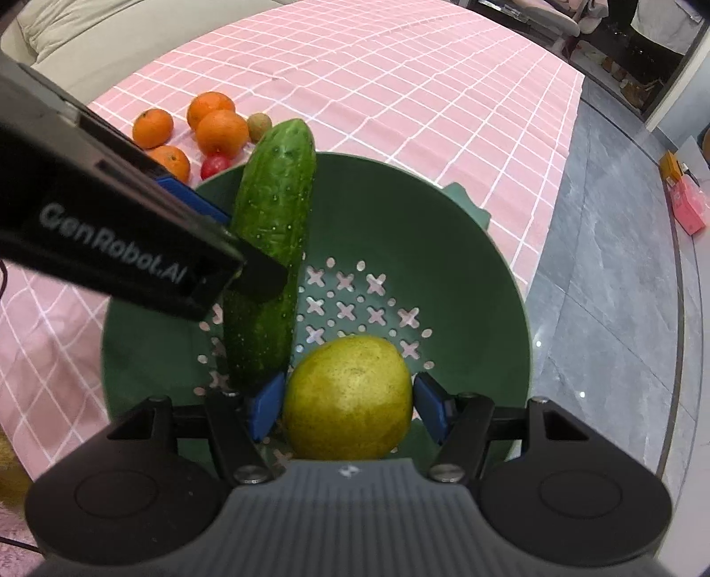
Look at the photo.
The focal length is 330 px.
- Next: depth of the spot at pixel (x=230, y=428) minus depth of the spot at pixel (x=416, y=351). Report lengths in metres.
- around -0.136 m
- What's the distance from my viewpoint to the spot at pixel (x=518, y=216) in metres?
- around 0.273 m
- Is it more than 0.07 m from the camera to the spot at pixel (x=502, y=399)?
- yes
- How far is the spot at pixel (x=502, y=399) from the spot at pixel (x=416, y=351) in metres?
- around 0.078 m
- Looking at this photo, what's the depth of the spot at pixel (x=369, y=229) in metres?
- around 0.200 m
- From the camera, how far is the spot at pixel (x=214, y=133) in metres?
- around 0.226 m
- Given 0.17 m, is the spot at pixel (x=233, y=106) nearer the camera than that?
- no
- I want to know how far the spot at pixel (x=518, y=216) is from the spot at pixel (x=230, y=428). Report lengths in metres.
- around 0.292 m
